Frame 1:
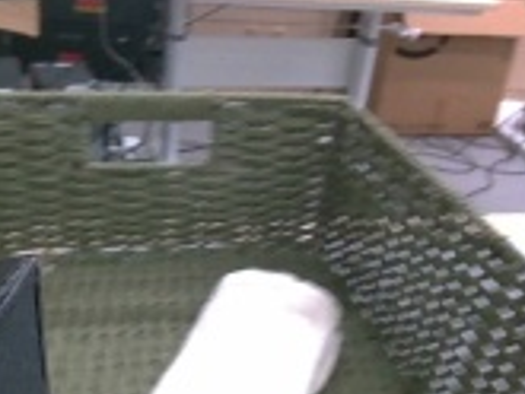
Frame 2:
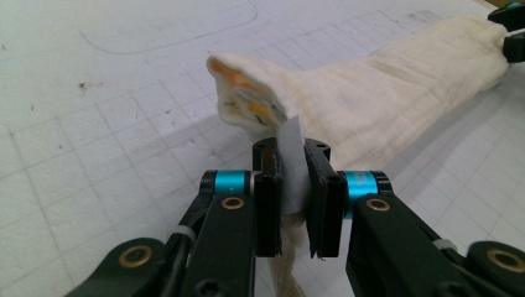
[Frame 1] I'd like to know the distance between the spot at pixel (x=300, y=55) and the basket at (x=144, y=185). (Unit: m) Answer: approx. 1.72 m
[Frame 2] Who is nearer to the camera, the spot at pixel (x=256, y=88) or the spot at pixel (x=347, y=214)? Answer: the spot at pixel (x=347, y=214)
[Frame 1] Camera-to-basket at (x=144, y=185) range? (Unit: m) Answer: approx. 0.46 m
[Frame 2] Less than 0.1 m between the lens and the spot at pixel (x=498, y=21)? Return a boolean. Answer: false
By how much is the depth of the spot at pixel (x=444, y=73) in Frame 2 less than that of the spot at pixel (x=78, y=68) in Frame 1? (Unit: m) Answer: 1.72 m
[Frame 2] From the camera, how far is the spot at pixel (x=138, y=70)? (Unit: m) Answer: approx. 0.17 m
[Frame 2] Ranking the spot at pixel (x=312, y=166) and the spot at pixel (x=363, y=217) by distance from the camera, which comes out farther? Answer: the spot at pixel (x=312, y=166)
